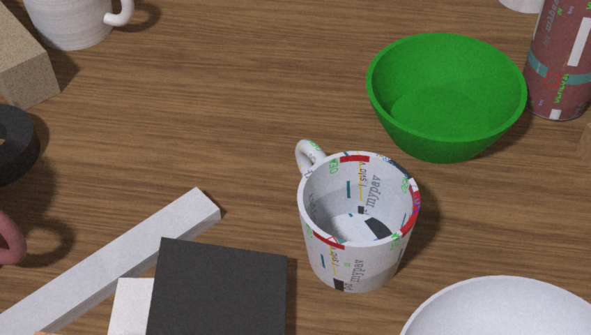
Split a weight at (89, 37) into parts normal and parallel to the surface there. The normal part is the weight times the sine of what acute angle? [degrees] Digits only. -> 6
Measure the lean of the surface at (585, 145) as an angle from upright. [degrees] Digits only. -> 0
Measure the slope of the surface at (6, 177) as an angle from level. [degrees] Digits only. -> 90
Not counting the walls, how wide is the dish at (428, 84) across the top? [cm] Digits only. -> 10.6
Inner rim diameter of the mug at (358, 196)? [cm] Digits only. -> 6.6
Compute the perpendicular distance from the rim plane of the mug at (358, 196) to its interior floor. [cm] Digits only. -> 5.2
